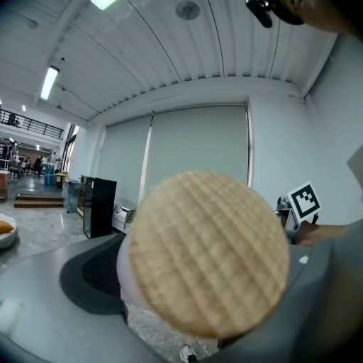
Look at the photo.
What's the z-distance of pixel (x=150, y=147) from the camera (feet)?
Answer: About 6.4 ft
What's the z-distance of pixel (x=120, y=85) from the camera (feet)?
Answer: About 4.9 ft
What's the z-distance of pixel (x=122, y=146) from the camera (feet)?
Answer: About 7.4 ft
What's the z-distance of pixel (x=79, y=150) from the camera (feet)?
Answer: About 9.3 ft
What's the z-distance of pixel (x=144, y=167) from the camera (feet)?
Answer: About 6.4 ft
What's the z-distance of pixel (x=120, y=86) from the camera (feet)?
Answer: About 4.9 ft
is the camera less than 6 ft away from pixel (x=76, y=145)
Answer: No
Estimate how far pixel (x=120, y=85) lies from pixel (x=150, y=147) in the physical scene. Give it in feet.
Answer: About 4.9 ft
